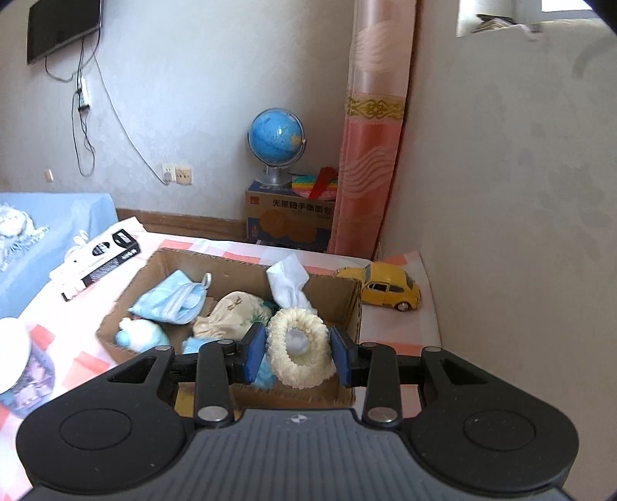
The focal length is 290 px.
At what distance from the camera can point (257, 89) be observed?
962mm

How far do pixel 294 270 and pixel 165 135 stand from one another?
120.1 cm

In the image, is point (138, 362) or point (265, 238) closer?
point (138, 362)

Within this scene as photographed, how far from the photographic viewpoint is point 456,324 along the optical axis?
0.921 ft

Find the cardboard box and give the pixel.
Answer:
(348, 304)

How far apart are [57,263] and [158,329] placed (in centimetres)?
65.3

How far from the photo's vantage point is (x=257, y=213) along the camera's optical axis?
103.1 cm

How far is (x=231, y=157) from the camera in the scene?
1155 mm

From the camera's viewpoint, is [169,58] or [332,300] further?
[169,58]

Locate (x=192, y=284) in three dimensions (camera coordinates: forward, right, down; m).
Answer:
(0.287, -0.113, 0.020)

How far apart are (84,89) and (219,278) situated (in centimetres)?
149.8

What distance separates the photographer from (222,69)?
916 millimetres

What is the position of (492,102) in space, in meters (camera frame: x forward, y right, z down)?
(0.219, 0.206, -0.174)

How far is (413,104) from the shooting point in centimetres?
55.7

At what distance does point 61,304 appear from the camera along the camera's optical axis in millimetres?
305

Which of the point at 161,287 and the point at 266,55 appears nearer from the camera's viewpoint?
the point at 161,287

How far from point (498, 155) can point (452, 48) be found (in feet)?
0.812

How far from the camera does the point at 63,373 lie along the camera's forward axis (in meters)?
0.228
